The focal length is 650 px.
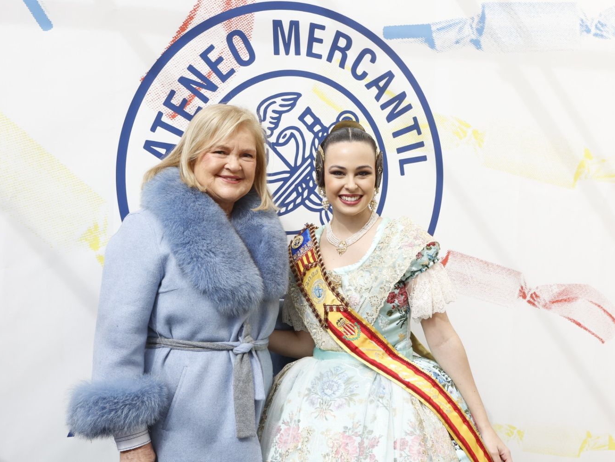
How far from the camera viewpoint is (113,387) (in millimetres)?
1269

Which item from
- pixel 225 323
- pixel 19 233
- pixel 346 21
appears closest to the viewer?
pixel 225 323

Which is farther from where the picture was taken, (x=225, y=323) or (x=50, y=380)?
(x=50, y=380)

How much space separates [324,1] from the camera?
2052 millimetres

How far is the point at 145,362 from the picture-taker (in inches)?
54.6

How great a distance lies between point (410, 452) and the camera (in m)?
1.44

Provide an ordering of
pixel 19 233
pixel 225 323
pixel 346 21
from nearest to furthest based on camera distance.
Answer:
pixel 225 323, pixel 19 233, pixel 346 21

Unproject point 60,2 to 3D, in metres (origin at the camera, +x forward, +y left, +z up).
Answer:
(1.78, 0.68, 0.63)

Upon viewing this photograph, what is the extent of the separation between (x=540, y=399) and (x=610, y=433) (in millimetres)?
328

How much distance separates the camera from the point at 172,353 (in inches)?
54.4

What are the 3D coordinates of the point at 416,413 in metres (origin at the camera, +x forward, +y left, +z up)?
(1.51, -0.25, -0.42)

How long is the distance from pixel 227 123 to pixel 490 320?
129 centimetres

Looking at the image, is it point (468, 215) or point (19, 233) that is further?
point (468, 215)

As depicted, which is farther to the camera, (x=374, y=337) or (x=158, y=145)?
(x=158, y=145)

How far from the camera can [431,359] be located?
1.75m

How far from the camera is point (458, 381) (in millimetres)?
1617

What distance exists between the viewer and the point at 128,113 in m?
1.86

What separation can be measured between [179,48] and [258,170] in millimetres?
558

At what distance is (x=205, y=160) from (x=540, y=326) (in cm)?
147

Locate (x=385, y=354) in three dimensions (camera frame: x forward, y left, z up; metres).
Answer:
(1.60, -0.19, -0.30)

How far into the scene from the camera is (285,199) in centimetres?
204

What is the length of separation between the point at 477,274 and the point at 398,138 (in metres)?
0.55

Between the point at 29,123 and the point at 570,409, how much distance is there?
205cm
